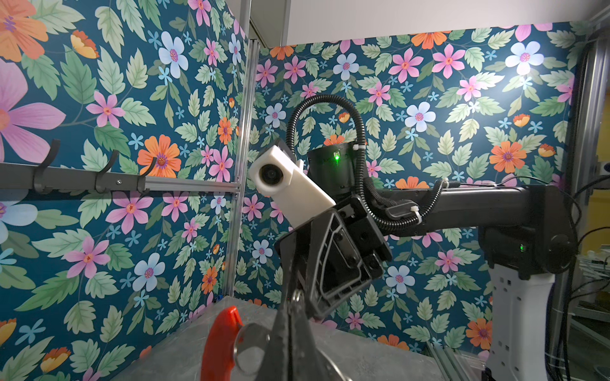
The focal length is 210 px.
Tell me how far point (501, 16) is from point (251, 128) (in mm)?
879

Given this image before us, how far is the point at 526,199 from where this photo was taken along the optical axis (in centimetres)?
30.1

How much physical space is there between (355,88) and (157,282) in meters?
0.828

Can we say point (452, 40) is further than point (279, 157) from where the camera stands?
Yes

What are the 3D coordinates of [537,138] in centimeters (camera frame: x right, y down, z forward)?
(70.5, -14.7, 61.2)

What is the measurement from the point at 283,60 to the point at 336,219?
0.822 meters

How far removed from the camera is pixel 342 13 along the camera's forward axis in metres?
0.815

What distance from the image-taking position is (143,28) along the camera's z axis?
44.6cm

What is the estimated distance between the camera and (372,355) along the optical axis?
60.7 cm

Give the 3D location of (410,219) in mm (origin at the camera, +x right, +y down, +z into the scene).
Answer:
(141, 30, 253)

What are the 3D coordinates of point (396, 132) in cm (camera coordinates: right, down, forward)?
(35.0, -19.0, 71.4)

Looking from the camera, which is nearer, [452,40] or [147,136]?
[147,136]

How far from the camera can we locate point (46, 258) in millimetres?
351

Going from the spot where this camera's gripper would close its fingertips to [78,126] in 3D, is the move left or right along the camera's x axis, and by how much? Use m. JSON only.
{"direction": "left", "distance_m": 0.369}

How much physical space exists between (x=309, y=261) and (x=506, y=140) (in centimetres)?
80.9

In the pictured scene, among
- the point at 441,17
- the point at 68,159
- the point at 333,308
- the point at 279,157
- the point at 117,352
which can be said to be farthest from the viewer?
the point at 441,17

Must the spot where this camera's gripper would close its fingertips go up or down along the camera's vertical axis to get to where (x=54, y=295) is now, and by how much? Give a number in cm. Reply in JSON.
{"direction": "down", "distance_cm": 11.3}

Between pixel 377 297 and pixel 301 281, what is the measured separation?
698 mm

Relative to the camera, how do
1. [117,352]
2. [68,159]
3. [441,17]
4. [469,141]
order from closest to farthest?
[68,159], [117,352], [469,141], [441,17]

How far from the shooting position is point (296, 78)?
0.813 meters

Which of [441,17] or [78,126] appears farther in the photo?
[441,17]

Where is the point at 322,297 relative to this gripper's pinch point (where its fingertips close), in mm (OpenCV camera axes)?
(21, 14, 47)

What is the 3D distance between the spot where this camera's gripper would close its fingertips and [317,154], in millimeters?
204

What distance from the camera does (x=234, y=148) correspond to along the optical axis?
821 millimetres

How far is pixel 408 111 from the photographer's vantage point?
705 millimetres

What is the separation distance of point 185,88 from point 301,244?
562 millimetres

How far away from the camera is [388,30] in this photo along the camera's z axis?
75.9cm
